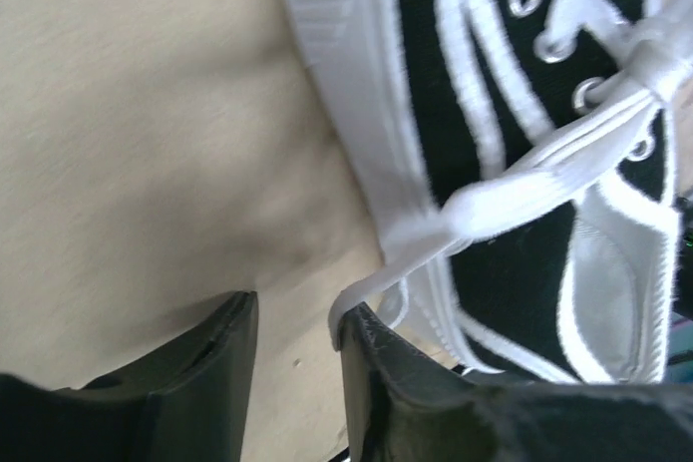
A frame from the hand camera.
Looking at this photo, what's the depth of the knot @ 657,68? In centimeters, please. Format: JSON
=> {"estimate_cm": 9.7}
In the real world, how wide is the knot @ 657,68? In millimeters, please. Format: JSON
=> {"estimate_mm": 13}
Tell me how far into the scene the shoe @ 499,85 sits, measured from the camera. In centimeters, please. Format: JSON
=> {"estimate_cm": 9.8}
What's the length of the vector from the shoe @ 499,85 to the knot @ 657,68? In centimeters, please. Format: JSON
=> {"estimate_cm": 3.6}
